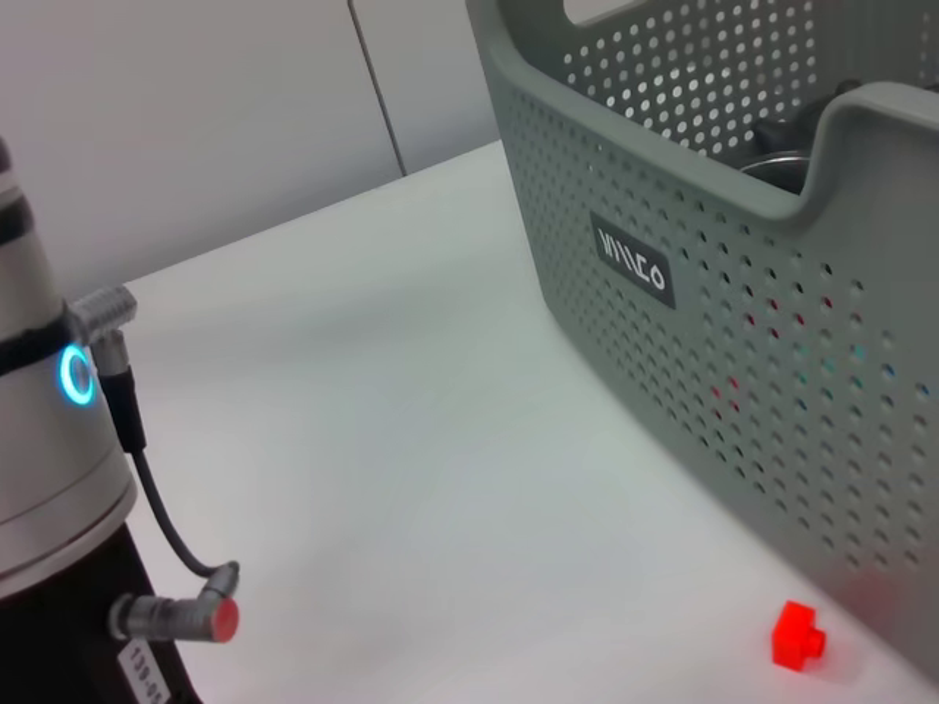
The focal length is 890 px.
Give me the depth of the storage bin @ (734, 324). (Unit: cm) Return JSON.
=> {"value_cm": 27}
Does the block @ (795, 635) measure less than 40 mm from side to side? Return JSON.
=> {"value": true}
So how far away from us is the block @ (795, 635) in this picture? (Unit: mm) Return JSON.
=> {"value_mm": 285}
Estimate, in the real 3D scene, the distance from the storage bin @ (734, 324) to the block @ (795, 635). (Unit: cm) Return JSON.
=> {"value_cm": 10}
